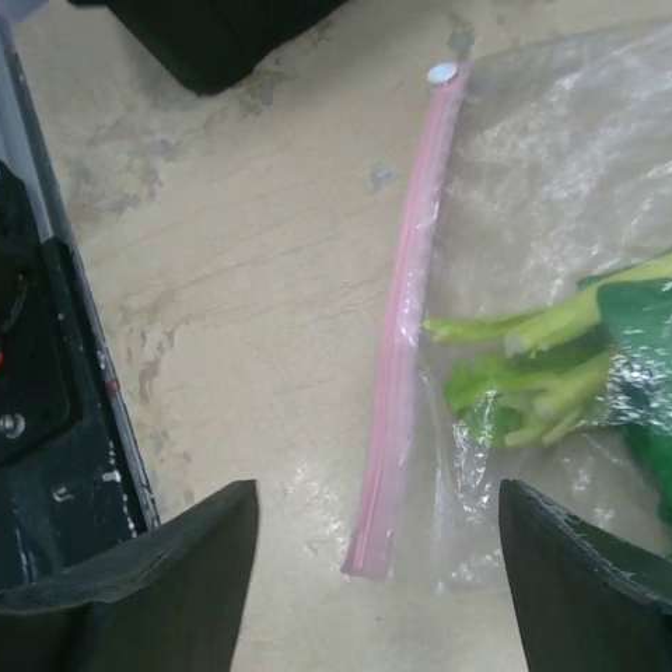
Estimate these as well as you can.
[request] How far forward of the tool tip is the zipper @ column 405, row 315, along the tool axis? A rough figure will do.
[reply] roughly 4in
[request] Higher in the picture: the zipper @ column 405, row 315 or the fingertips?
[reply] the zipper @ column 405, row 315
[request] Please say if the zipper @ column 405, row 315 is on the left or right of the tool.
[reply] right
